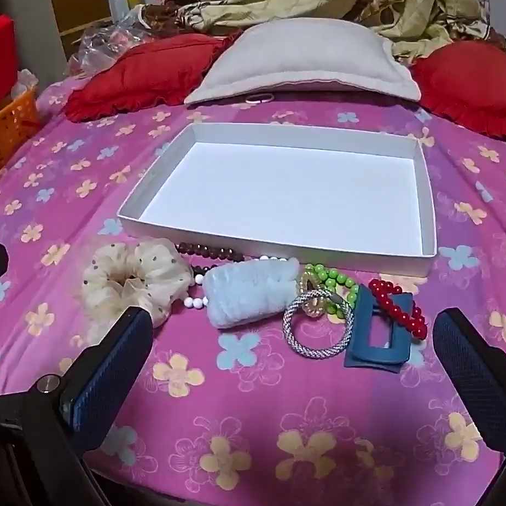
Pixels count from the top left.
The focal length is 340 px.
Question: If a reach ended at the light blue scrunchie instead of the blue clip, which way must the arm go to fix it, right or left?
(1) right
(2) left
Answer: 1

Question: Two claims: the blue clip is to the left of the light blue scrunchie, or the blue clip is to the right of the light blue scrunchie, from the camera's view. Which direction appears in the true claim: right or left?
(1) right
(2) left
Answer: 1

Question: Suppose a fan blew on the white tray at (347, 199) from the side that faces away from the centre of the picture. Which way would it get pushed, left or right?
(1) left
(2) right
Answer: 1

